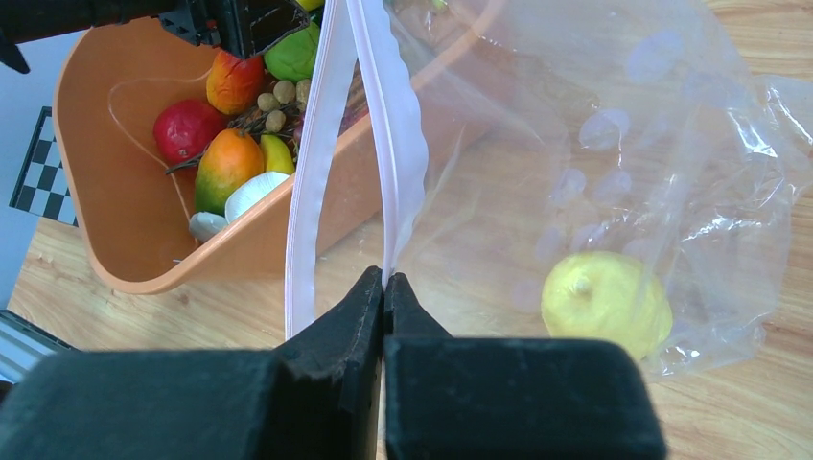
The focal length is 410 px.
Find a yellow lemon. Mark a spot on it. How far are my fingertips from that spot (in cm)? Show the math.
Where the fingertips would meet: at (385, 277), depth ≈ 14.9 cm
Yellow lemon: at (606, 302), depth ≈ 30.2 cm
Forward = object depth - fingertip depth = 30.2 - 14.9 = 15.3 cm
Right of the fingertips ≈ 15.7 cm
Down from the fingertips ≈ 3.7 cm
Distance = √(forward² + right² + down²) = √(15.3² + 15.7² + 3.7²) = 22.2 cm
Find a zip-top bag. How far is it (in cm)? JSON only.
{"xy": [614, 144], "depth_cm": 34.7}
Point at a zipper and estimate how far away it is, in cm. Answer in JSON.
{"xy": [397, 144], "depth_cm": 12.8}
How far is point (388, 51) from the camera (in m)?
0.126
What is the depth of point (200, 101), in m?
0.457
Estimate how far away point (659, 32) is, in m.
0.346
